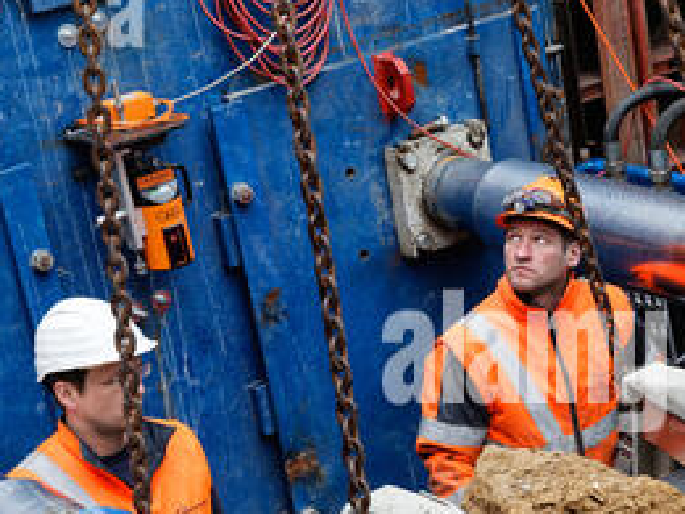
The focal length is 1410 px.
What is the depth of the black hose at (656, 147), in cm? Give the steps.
Opposite edges: (656, 80), (656, 183)
Real span ~ 37.9 cm
Span in pixels = 183 - 80 = 103 px
Depth = focal length * real span / span in pixels = 1410 * 37.9 / 103 = 518.8 cm
